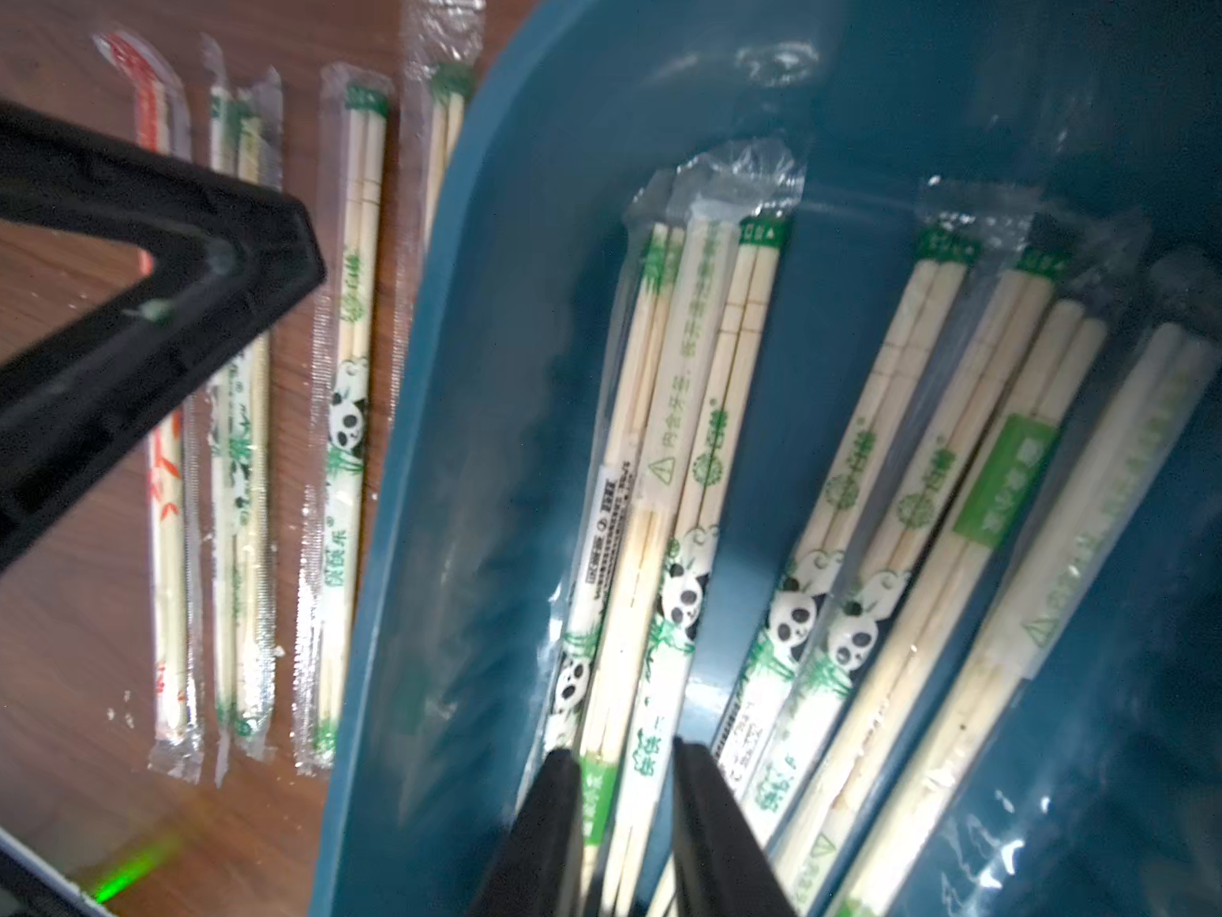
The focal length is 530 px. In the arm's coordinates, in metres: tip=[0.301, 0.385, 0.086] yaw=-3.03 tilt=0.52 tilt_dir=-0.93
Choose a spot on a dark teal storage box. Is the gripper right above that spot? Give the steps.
Dark teal storage box: at (1179, 870)
Going straight down, the gripper lands at: (670, 677)
Gap right in the picture ≈ 0.101 m
Gap up in the picture ≈ -0.019 m
Picture right, in the arm's axes = (cos(yaw), sin(yaw)) = (cos(-3.03), sin(-3.03)) = (-0.994, -0.111)
Picture up, in the arm's axes = (-sin(yaw), cos(yaw)) = (0.111, -0.994)
Move = gap right · picture right + gap up · picture up = 0.101 · (-0.994, -0.111) + (-0.019) · (0.111, -0.994) = (-0.103, 0.008) m
Goal = tip + move = (0.301, 0.385) + (-0.103, 0.008) = (0.198, 0.393) m
Distance to move = √((-0.103)² + 0.008²) = 0.103 m
Lined up (within 0.02 m)? 0.103 ≥ 0.02, so no
